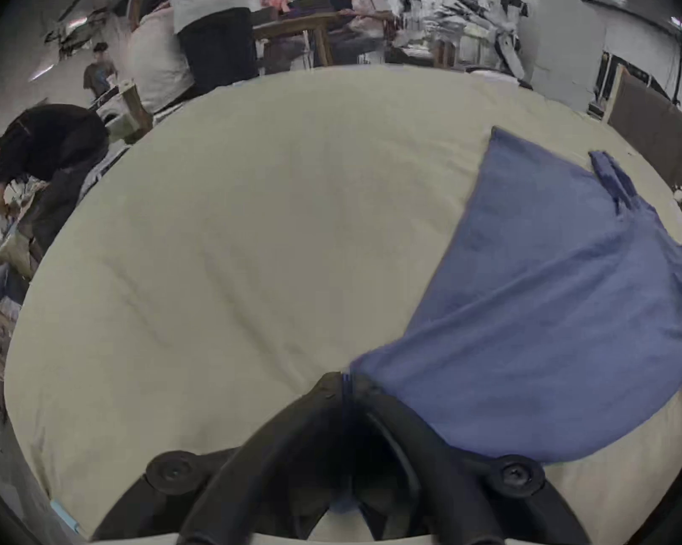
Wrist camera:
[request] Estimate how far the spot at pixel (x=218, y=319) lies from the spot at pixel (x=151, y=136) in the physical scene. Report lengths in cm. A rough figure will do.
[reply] 77 cm.
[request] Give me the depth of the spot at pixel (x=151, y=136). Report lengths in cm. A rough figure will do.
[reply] 51 cm.
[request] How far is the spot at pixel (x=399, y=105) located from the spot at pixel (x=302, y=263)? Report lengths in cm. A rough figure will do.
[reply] 36 cm.
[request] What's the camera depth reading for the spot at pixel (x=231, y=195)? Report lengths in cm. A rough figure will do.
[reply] 23 cm.
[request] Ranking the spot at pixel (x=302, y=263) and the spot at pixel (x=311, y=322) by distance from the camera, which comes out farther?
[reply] The spot at pixel (x=302, y=263).
